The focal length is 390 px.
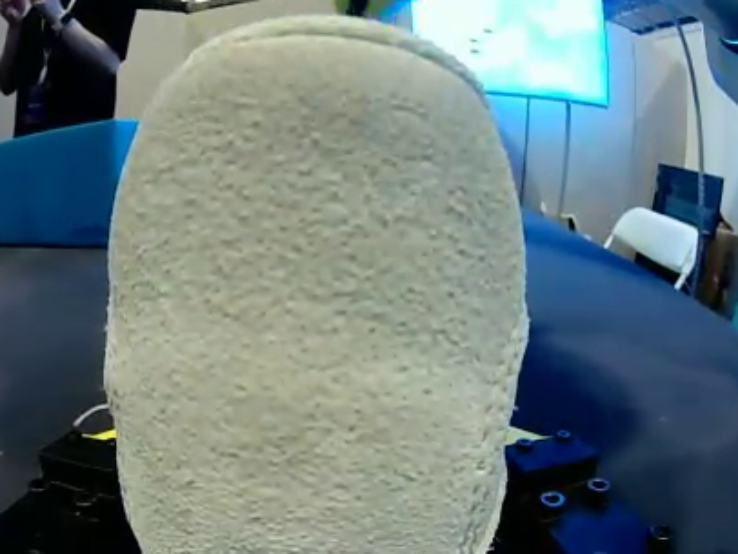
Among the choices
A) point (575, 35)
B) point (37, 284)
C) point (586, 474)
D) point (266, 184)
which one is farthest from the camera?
point (575, 35)

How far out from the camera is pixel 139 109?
2093mm

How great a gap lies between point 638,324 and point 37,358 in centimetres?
43.0

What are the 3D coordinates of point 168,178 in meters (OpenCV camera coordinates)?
(-0.025, -0.012, 0.042)

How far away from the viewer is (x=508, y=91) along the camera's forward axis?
1.668m

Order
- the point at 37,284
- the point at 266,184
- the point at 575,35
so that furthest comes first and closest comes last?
the point at 575,35
the point at 37,284
the point at 266,184

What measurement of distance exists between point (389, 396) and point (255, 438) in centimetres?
1.7

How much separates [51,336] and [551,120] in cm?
238.7

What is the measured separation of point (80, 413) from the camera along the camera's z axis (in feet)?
0.419

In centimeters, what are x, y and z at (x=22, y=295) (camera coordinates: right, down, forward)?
(-28.3, 1.6, 22.1)

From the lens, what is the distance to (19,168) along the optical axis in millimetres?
302

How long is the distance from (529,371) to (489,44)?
195.8 cm

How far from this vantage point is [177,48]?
2138mm

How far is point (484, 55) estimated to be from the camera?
166.9 cm

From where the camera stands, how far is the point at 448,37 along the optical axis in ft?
5.710

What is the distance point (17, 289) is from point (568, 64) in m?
2.023

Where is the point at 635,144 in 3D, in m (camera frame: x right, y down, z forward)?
(1.788, -0.846, 1.982)

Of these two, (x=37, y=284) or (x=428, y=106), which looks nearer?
(x=428, y=106)

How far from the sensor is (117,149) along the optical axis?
1.050 feet

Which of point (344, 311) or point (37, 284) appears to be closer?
point (344, 311)

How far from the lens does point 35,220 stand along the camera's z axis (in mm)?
329

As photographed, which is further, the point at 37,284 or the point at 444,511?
the point at 37,284
